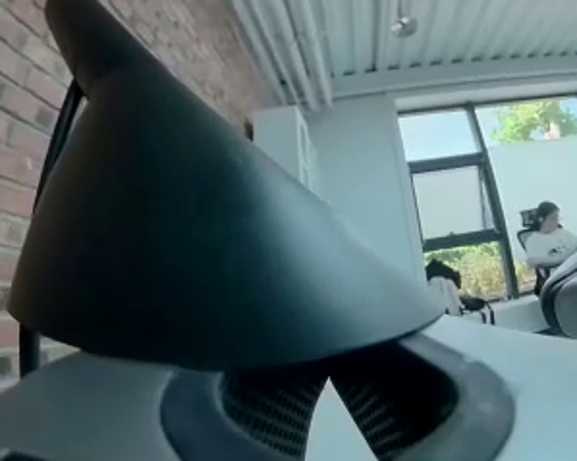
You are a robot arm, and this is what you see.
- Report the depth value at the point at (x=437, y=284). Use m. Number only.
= 2.54
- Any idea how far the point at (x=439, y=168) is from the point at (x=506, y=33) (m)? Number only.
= 1.59
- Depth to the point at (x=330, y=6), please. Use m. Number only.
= 1.80
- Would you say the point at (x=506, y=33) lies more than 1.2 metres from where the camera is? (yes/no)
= yes
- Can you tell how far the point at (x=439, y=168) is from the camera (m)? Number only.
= 2.77
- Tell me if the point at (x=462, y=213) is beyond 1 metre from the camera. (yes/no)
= yes
